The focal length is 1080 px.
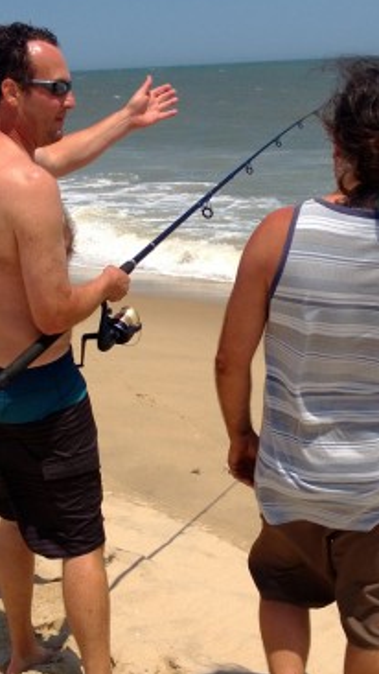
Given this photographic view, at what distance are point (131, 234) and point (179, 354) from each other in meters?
5.45

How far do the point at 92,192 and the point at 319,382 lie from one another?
1442cm

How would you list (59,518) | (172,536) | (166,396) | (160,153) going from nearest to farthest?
1. (59,518)
2. (172,536)
3. (166,396)
4. (160,153)

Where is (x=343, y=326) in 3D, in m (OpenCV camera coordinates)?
(0.31, -0.02, 2.15)

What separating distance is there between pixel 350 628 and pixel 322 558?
181 millimetres

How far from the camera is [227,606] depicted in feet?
11.8

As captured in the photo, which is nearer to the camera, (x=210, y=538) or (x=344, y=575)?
(x=344, y=575)

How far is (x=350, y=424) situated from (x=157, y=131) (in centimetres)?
2751

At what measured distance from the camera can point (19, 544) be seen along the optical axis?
297 centimetres

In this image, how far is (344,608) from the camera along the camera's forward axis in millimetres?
2429

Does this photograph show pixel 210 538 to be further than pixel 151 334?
No

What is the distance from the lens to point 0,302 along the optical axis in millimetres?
2617

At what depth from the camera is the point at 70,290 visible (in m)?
2.58

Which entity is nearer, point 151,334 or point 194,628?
point 194,628

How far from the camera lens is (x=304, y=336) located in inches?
86.1

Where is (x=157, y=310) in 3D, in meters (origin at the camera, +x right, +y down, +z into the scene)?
(-0.26, -0.21, 8.75)

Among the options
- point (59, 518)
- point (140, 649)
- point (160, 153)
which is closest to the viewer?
point (59, 518)

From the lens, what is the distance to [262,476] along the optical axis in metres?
2.40

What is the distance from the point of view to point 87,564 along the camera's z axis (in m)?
2.78

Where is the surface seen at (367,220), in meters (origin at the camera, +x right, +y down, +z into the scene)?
(0.34, -0.23, 2.09)

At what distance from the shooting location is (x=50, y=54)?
2.64 metres

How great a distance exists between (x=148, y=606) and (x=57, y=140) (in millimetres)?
1621

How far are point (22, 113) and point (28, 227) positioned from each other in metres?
0.33
